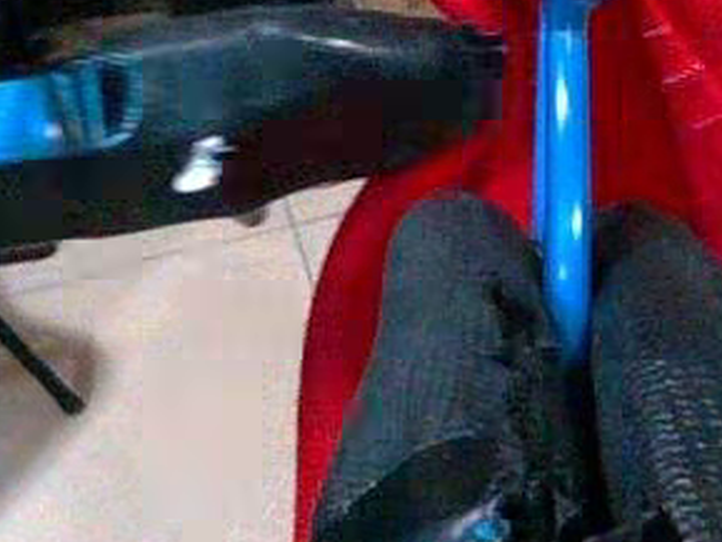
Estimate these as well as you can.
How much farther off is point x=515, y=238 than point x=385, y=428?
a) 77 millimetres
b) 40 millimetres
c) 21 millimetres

c

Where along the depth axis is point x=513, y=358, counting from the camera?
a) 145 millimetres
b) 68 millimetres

b

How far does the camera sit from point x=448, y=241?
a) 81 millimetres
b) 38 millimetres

a

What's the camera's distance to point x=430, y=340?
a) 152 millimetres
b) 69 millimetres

b

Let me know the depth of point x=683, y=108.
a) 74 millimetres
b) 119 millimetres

b

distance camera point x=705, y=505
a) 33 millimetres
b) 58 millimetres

b

